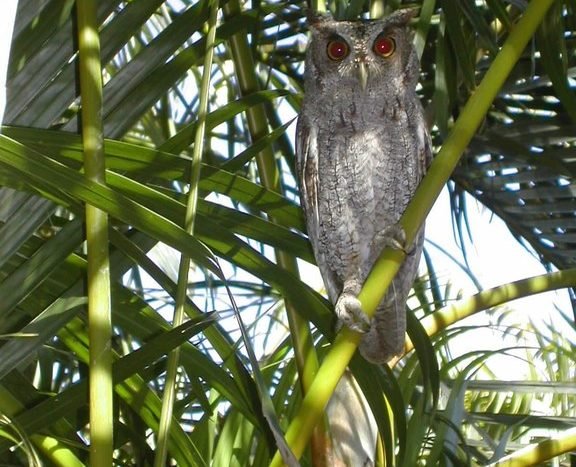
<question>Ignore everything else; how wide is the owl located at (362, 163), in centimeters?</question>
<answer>Just about 8.0 cm.</answer>
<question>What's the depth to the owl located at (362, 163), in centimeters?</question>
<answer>Roughly 82.1 cm from the viewpoint.</answer>
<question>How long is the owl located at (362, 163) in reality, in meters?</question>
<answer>I'd say 0.210 m.</answer>
